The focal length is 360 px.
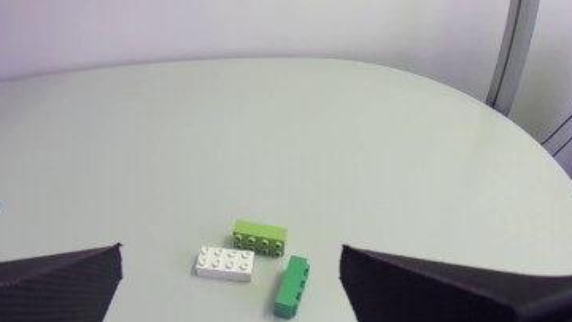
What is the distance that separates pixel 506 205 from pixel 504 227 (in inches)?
1.98

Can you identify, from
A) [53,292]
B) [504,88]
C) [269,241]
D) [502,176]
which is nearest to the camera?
[53,292]

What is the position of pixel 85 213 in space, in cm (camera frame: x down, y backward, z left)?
(7.7, -46.1, 28.8)

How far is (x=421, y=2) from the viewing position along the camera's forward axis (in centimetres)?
81.2

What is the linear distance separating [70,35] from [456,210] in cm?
96.3

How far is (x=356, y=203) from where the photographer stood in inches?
19.64

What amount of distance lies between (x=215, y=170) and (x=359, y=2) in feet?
1.852

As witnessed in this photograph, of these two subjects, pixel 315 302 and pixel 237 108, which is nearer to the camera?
pixel 315 302

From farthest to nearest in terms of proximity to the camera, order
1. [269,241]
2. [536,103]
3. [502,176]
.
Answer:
[536,103], [502,176], [269,241]

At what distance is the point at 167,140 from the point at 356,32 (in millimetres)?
546

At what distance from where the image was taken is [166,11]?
79.3cm

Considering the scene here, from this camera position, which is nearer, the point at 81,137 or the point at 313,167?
the point at 313,167

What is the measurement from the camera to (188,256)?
1.374 ft

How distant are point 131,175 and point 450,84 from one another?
88.2 centimetres

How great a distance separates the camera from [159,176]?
0.529 m

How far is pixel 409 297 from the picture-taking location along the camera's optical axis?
0.262ft

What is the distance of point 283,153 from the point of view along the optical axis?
1.913ft

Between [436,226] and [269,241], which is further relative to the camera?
[436,226]

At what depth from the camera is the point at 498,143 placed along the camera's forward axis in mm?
626

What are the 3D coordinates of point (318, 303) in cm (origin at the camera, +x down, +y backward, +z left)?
(15.7, -37.7, -3.9)

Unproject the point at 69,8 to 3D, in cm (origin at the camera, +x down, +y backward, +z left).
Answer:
(-39.9, -74.8, 54.4)

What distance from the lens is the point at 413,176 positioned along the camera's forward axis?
0.545m

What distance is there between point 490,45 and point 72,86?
1142mm
